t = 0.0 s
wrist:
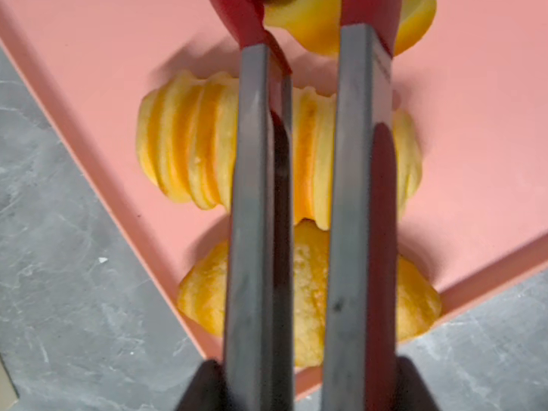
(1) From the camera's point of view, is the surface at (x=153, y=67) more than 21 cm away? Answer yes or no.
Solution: yes
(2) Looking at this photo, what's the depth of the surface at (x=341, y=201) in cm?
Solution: I'd say 9.9 cm.
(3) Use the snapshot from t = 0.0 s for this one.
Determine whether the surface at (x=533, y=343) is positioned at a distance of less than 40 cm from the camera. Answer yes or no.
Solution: yes
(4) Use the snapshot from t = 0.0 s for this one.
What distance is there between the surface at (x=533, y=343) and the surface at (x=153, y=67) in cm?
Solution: roughly 24.5 cm
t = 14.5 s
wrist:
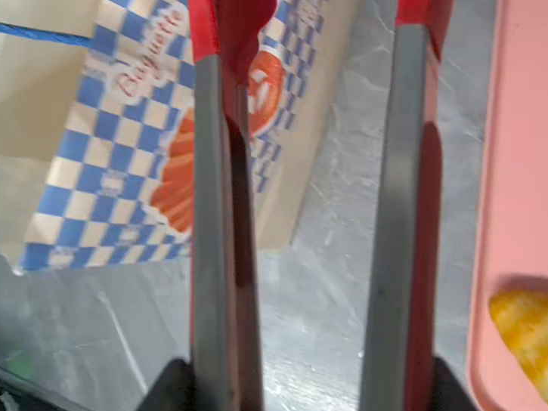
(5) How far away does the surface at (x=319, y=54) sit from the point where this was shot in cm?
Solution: Maybe 39.0 cm.
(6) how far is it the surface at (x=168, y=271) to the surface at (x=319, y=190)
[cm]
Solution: Around 17.6 cm.
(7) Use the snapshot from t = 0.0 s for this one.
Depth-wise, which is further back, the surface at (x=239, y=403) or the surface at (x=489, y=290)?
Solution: The surface at (x=489, y=290).
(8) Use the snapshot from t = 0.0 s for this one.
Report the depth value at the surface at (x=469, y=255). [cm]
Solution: It's 26.4 cm away.
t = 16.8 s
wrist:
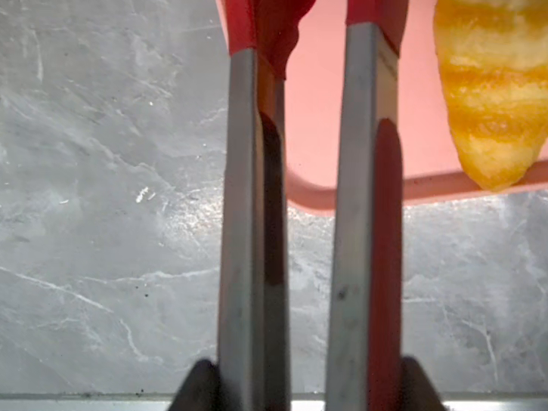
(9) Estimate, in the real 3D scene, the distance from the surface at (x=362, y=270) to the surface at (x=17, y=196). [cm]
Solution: ~30.2 cm
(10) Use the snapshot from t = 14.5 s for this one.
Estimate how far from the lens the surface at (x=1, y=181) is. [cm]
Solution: Roughly 24.5 cm.
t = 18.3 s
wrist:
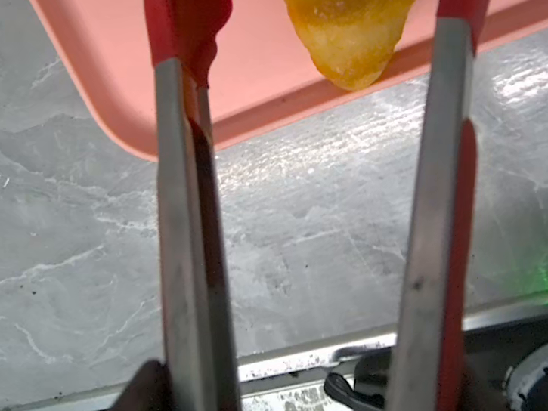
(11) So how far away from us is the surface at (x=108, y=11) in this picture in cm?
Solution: 20.3 cm.
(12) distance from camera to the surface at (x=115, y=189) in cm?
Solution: Approximately 25.1 cm.
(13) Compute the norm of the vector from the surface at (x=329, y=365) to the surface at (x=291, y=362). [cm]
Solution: Roughly 1.9 cm in a straight line.
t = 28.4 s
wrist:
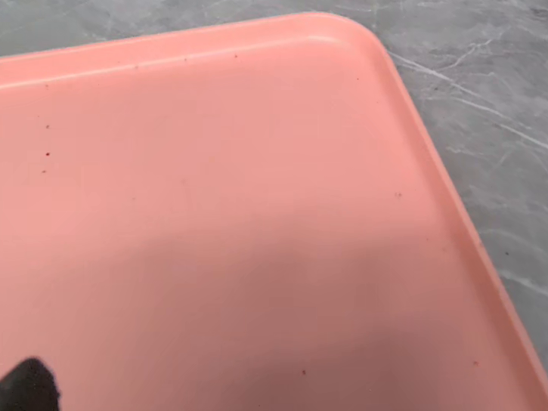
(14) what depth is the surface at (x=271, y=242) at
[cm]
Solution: I'd estimate 19.9 cm.
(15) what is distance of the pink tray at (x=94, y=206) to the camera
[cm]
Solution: Somewhere near 20.6 cm.
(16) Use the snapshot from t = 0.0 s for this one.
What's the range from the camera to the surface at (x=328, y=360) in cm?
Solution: Estimated at 9.4 cm.
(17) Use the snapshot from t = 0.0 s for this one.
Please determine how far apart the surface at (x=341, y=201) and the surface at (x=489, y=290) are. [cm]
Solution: Roughly 18.7 cm.
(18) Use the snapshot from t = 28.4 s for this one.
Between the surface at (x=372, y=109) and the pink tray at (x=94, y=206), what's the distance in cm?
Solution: They're about 12.3 cm apart.
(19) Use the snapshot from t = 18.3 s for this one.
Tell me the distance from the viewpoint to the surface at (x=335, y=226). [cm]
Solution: 23.4 cm.
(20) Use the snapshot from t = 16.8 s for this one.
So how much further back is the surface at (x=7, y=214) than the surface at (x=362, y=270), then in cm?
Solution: It's 25.4 cm farther away.
